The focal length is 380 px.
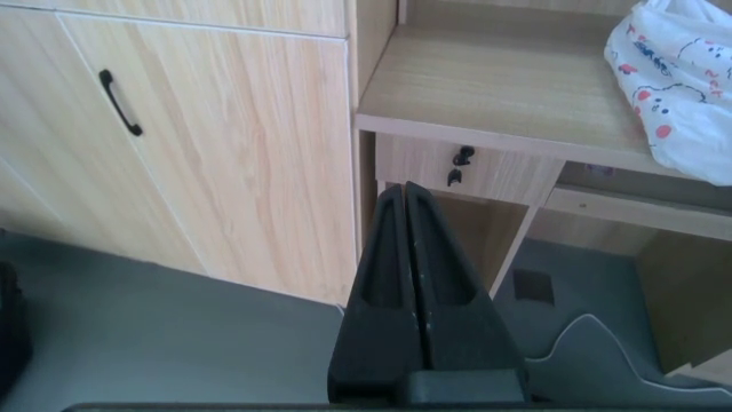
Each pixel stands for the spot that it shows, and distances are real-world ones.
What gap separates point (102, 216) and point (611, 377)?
1427mm

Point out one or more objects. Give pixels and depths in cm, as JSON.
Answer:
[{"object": "bag", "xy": [675, 74], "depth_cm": 52.9}]

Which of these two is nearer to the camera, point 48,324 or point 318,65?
point 318,65

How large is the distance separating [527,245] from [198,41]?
114.1cm

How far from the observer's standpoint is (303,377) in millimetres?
998

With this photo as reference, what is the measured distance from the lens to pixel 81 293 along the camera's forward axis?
113.4 cm

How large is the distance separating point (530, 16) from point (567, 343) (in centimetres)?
87.1

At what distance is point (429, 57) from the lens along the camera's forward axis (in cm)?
68.8

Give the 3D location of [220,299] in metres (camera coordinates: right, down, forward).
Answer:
(-0.445, 0.248, 1.126)

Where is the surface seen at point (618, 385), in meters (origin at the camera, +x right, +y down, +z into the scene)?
(0.674, 0.449, 1.002)

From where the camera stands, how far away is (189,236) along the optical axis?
0.944 metres

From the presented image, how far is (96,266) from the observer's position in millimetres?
1192

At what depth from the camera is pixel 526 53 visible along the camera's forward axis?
0.698m

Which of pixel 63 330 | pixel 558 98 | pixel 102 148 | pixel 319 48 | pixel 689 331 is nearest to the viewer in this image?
pixel 319 48

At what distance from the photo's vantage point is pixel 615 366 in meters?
1.028

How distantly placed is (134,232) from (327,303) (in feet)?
1.859

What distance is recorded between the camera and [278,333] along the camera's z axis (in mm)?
1067

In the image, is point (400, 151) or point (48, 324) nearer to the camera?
point (400, 151)
